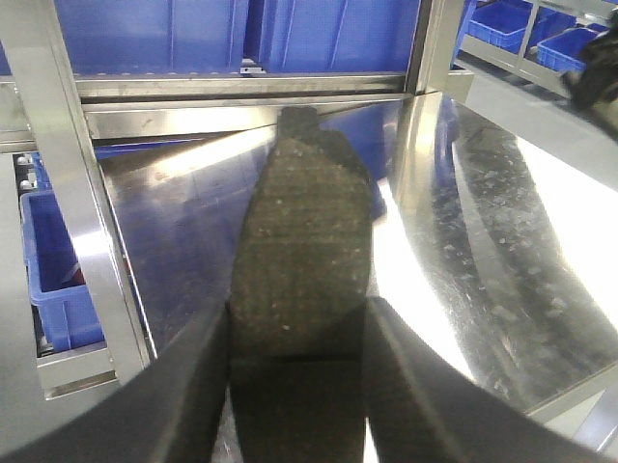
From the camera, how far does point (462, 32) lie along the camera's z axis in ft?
3.11

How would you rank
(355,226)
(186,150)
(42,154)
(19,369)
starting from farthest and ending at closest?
(19,369), (186,150), (42,154), (355,226)

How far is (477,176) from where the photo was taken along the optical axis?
25.88 inches

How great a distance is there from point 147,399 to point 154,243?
0.47m

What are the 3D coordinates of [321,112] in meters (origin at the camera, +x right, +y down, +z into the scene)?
(0.038, -0.164, 0.796)

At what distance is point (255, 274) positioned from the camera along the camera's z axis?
4.27 inches

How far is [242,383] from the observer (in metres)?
0.11

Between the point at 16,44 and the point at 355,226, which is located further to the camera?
the point at 16,44

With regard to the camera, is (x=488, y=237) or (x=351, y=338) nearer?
(x=351, y=338)

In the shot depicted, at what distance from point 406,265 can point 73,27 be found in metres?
0.56

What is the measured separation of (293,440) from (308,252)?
5.0cm

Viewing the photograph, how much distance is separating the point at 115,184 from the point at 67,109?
107 mm

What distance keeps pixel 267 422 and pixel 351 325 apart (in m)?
0.03

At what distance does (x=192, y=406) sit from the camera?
0.251 ft

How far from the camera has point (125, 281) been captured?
0.74 metres

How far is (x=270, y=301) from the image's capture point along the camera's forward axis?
4.29 inches

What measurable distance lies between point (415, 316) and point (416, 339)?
37.3 cm

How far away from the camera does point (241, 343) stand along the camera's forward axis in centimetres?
11.1

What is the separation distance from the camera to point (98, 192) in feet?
2.18

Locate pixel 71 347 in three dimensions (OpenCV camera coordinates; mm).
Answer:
(-425, 260, 899)

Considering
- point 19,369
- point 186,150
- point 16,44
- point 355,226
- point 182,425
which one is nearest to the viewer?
point 182,425

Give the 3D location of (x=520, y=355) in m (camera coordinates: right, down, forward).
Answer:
(0.196, 0.129, 0.422)

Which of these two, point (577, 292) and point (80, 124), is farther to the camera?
point (80, 124)
